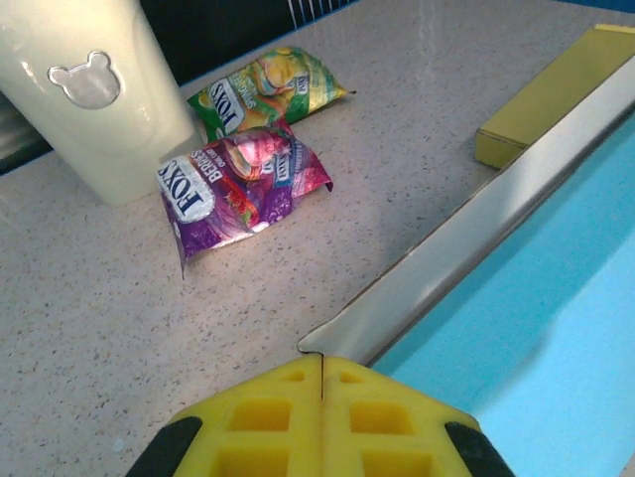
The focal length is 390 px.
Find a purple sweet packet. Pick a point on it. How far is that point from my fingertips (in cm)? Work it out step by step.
Where the fingertips would meet: pixel (322, 380), depth ≈ 9.3 cm
Purple sweet packet: pixel (232, 188), depth ≈ 31.5 cm
Ahead = object depth - fingertip depth = 31.5 - 9.3 = 22.2 cm
Right of the fingertips ≈ -7.0 cm
Down from the fingertips ≈ -7.5 cm
Total distance = sqrt(ahead^2 + right^2 + down^2) = sqrt(22.2^2 + (-7.0)^2 + (-7.5)^2) = 24.5 cm
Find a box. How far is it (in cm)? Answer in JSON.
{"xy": [607, 45], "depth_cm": 34.8}
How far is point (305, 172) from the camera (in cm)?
31.9
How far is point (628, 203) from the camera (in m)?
0.115
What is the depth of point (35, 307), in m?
0.320
